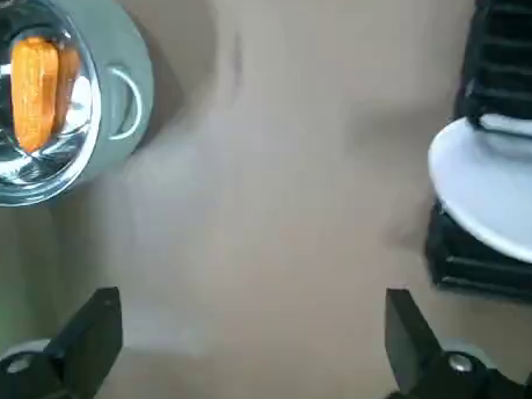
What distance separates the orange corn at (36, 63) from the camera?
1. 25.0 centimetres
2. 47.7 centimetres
2.

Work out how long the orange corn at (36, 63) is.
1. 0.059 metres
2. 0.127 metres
2.

